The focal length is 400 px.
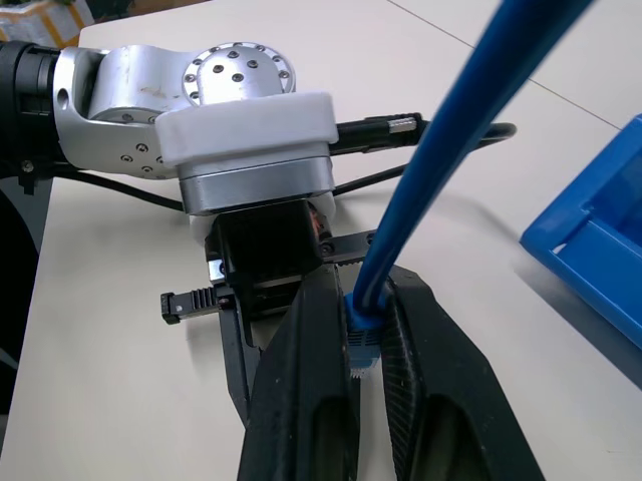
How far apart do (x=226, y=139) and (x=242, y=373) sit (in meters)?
0.081

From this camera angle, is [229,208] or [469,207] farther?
[469,207]

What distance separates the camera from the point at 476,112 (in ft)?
0.158

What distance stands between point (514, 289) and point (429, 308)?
6.16 inches

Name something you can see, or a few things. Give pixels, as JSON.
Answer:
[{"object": "cable", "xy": [451, 140]}]

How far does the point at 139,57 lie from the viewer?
0.177 metres

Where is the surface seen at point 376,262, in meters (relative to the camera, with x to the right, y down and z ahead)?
(0.011, 0.004, 0.072)

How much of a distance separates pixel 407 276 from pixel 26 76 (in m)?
0.196

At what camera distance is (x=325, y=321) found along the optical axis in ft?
0.228

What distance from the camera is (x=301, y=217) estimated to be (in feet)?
0.494

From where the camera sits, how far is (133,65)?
0.176 metres

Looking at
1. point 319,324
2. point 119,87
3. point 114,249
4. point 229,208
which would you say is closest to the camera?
point 319,324

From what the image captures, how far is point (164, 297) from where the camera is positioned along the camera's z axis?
0.177m

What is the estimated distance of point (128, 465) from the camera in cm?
16.1

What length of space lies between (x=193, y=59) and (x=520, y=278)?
0.198 m

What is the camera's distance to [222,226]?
0.146m

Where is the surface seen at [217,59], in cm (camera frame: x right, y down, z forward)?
(-4.5, -8.2, 17.7)

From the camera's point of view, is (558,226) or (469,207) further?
(469,207)
